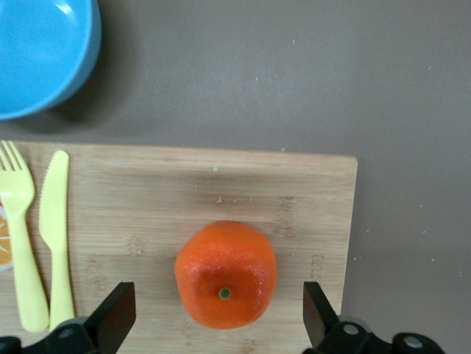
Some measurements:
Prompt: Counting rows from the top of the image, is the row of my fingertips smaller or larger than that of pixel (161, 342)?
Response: Smaller

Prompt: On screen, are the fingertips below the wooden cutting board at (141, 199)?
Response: Yes

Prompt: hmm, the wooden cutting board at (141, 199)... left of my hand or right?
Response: Left

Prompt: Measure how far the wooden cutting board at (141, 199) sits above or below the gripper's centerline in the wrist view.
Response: 41 millimeters up

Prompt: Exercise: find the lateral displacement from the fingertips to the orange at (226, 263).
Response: 3 millimeters to the right

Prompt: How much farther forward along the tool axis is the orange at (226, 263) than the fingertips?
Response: 19 millimeters

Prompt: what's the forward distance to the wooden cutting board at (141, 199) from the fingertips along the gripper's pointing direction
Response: 68 millimeters

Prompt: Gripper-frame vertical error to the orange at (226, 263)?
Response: 7 millimeters up

